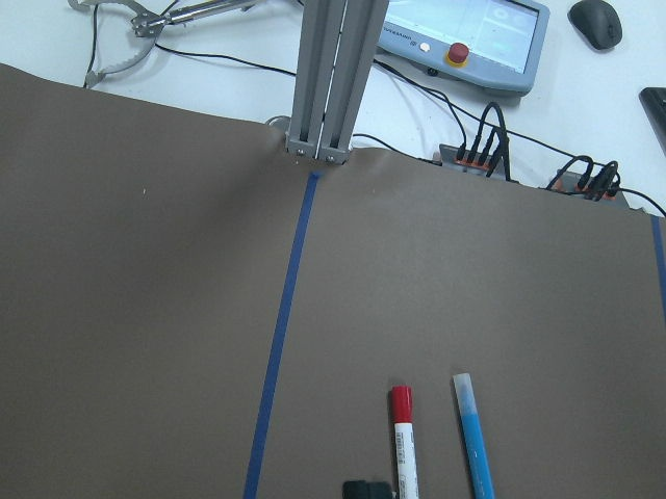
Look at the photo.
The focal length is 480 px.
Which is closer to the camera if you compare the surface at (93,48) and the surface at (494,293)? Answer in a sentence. That's the surface at (494,293).
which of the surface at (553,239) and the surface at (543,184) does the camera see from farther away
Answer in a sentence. The surface at (543,184) is the more distant one.
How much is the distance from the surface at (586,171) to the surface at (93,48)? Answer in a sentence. That's roughly 72.1 cm.
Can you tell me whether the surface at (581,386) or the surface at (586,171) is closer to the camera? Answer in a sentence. The surface at (581,386) is nearer the lens.
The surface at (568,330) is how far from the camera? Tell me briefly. 48.8 cm or so.
